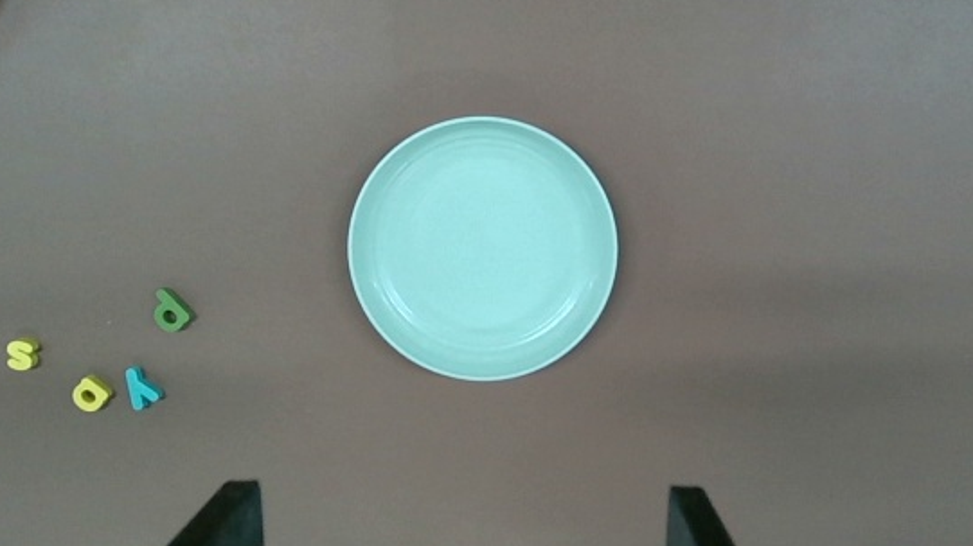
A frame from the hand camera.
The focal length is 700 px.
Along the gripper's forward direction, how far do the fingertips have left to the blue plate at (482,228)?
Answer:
0.369 metres
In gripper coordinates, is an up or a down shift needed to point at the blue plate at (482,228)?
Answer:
up
